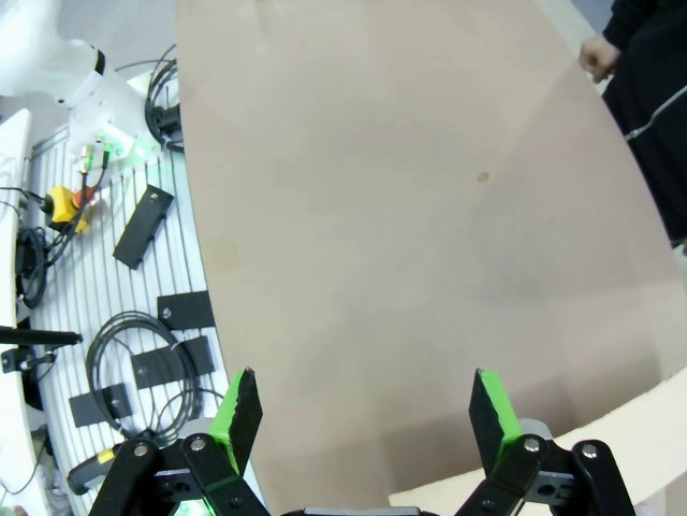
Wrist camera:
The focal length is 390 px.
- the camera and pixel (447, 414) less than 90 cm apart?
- Yes
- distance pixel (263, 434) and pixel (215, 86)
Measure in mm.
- 481 mm
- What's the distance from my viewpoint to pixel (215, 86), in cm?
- Depth: 51.6 cm.
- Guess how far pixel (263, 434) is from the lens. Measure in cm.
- Looks like 41.3 cm.
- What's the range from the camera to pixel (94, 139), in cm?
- Approximately 60.3 cm.
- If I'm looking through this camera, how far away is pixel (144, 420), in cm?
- Looks like 57.3 cm.
